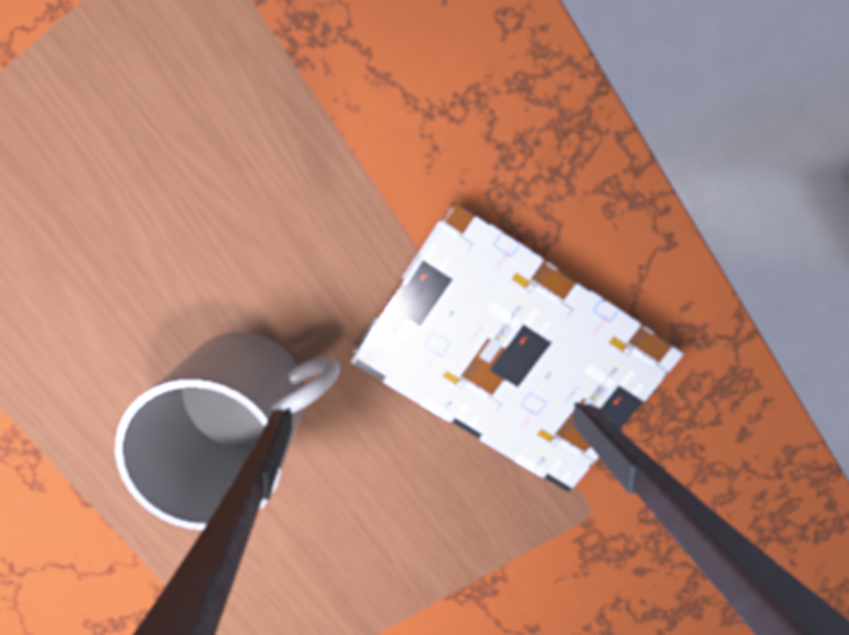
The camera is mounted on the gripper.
Q1. In this image, how far are the gripper's fingertips from the mug? Report lengths in mm.
A1. About 250 millimetres.

Q2. I want to know the distance between the gripper fingertips and the book. Report lengths in mm.
A2. About 183 millimetres.

Q3. What's the left-right and up-down distance between where the gripper is pointing and point (589, 477)? Report lengths in mm.
A3. Right by 137 millimetres; down by 139 millimetres.

Q4. In the picture from the camera on the wrist, what's the up/down difference between point (399, 473) and the gripper's direction line? Report lengths in mm.
A4. Down by 137 millimetres.

Q5. Checking: how far is point (420, 392) from my camera right now? Report lengths in mm.
A5. About 328 millimetres.

Q6. What advance is still needed to bring the fingertips level with point (589, 477)? Report lengths in mm.
A6. About 184 millimetres.

